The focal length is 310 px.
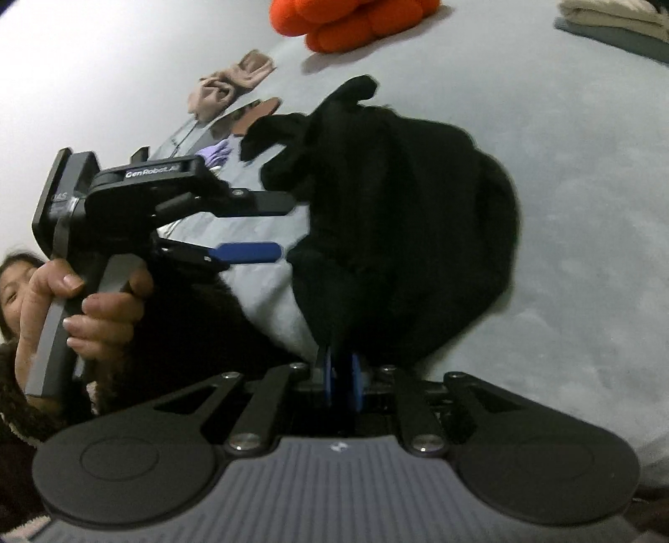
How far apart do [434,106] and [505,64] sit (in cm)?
11.7

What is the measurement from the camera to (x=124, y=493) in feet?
0.111

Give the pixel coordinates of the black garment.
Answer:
(401,217)

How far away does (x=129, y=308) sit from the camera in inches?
6.58

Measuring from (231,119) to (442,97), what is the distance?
0.561 m

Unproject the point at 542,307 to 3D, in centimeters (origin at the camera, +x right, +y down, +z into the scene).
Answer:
(10.6, 1.5, 13.4)

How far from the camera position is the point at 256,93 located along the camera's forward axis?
71.2 centimetres

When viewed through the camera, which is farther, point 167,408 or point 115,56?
point 115,56

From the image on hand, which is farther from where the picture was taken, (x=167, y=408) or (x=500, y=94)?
(x=500, y=94)

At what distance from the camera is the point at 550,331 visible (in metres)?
0.126

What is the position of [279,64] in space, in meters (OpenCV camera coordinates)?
(-0.181, -0.680, 0.807)

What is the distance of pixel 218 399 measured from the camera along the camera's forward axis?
0.072 m

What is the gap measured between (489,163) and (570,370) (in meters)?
0.145

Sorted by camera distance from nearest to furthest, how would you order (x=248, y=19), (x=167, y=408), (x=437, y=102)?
(x=167, y=408)
(x=437, y=102)
(x=248, y=19)

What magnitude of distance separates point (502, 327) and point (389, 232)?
8.9cm

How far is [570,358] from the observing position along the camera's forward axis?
0.114 meters

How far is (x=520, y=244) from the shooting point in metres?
0.158

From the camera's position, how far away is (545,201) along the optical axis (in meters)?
0.160
